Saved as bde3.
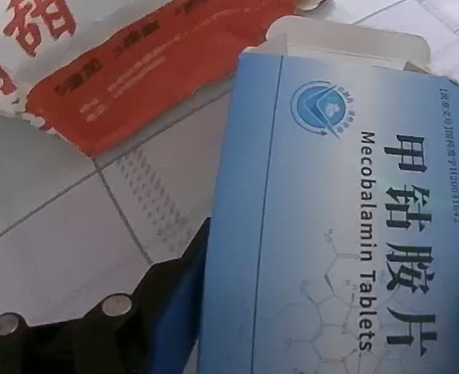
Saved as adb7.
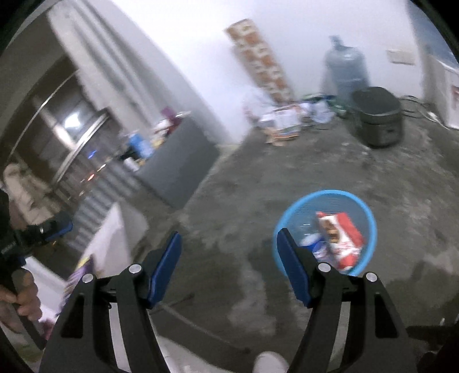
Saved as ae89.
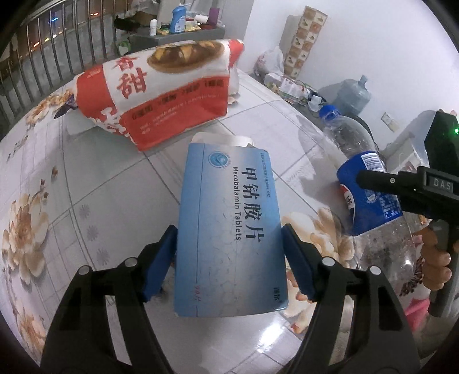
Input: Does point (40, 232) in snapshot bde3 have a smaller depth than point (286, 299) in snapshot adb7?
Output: Yep
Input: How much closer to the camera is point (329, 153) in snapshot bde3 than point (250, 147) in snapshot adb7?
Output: 1096mm
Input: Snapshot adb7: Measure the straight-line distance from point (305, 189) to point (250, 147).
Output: 592mm
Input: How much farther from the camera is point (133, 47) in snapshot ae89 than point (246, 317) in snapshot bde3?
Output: 652mm
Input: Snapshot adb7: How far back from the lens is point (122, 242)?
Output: 320mm
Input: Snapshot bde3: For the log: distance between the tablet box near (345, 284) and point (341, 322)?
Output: 9mm
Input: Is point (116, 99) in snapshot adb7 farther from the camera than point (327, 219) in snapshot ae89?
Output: Yep
